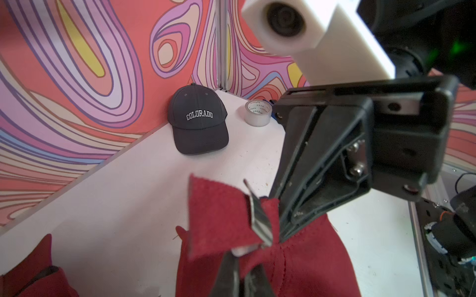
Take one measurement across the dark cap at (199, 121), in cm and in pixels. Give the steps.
Real span ~ 20.6 cm
Edges: (188, 85), (208, 151)
Apparent span = sqrt((208 - 188)**2 + (151 - 85)**2) = 69 px
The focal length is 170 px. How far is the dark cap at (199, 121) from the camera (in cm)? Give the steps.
Depth = focal length * real span / apparent span = 170 * 20.6 / 69 = 50.8 cm
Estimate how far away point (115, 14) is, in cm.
37.9
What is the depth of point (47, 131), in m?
0.347
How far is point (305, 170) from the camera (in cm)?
9.4
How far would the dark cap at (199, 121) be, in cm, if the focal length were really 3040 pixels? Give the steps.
Depth = focal length * real span / apparent span = 3040 * 20.6 / 69 = 907.6 cm
